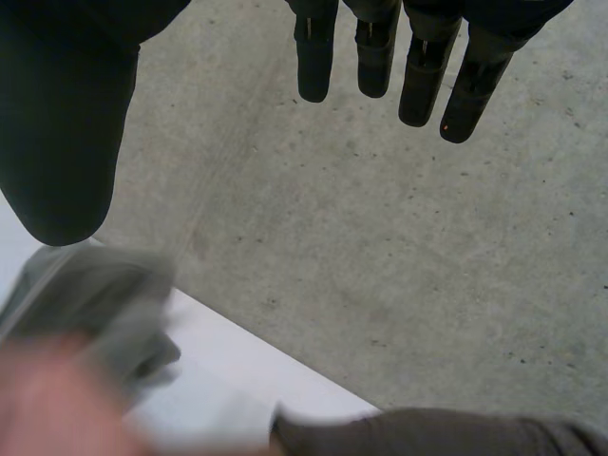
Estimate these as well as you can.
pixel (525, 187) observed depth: 61.7 centimetres
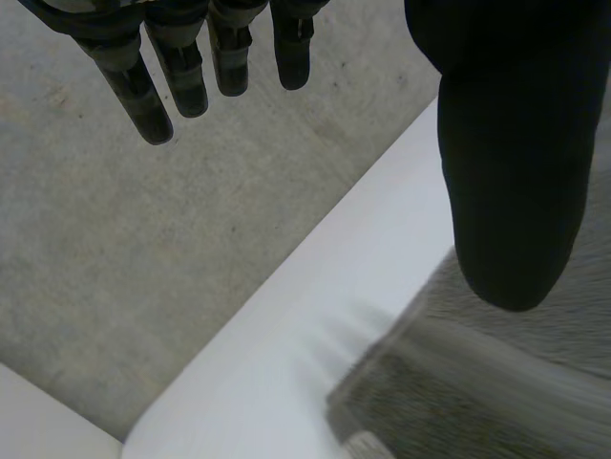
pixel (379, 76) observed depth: 68.9 centimetres
